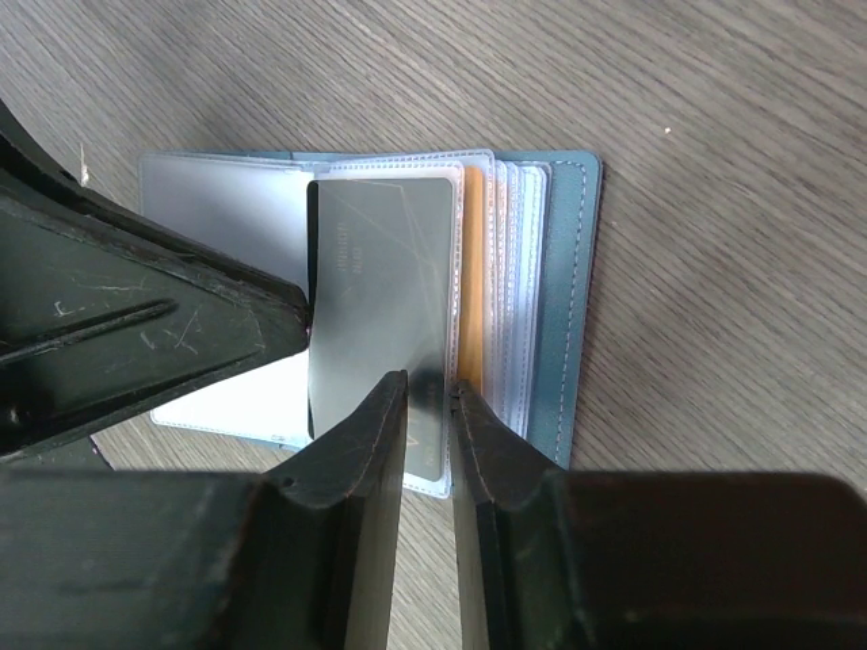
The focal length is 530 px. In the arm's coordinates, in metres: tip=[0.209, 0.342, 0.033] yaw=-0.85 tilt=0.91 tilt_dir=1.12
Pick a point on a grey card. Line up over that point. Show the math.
Grey card: pixel (384, 251)
Spot straight below the gripper: (431, 386)
Gap right in the picture ≈ -0.014 m
Gap up in the picture ≈ 0.039 m
Picture right, in the arm's axes = (cos(yaw), sin(yaw)) = (cos(-0.85), sin(-0.85)) = (0.660, -0.751)
Picture up, in the arm's axes = (-sin(yaw), cos(yaw)) = (0.751, 0.660)
Move = gap right · picture right + gap up · picture up = -0.014 · (0.660, -0.751) + 0.039 · (0.751, 0.660) = (0.020, 0.036) m
Target = tip + move = (0.209, 0.342) + (0.020, 0.036) = (0.229, 0.378) m
Length of the move = √(0.020² + 0.036²) = 0.041 m
Lined up before the move (within 0.02 m)? 0.041 ≥ 0.02, so no
